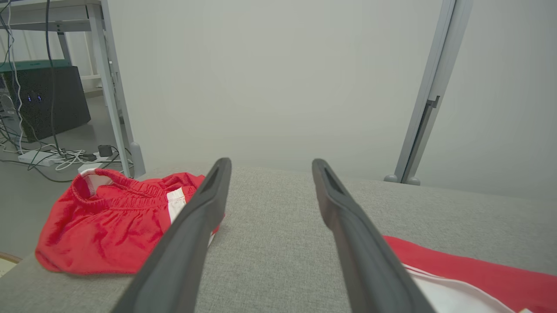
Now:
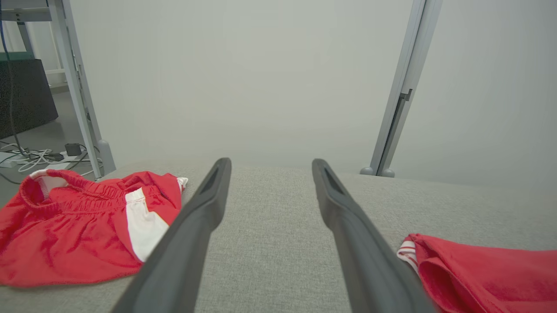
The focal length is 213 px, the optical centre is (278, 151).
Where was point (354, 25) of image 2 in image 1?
[380, 33]
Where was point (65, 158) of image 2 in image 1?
[98, 158]
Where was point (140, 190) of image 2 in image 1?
[180, 190]
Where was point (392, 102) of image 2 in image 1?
[419, 109]
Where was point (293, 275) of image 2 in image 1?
[326, 276]
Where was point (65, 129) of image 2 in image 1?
[97, 131]
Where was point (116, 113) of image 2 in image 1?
[148, 117]
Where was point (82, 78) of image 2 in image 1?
[118, 85]
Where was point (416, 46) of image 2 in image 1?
[444, 52]
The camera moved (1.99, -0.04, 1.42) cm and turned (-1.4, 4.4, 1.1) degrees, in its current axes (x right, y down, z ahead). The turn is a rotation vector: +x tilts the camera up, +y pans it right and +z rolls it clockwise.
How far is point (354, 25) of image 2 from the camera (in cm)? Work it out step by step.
In image 1: (380, 33)
Lens distortion: small
Corrected for the turn = (380, 33) rotated by (1.4, -4.4, -1.1) degrees = (360, 28)
Shift in x = 360 - 354 = 6 px, too small to triangulate
Estimated depth ≈ 55.5 cm
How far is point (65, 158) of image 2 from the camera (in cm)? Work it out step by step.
In image 1: (98, 158)
Lens distortion: too large to triangulate
Estimated depth ≈ 108.6 cm
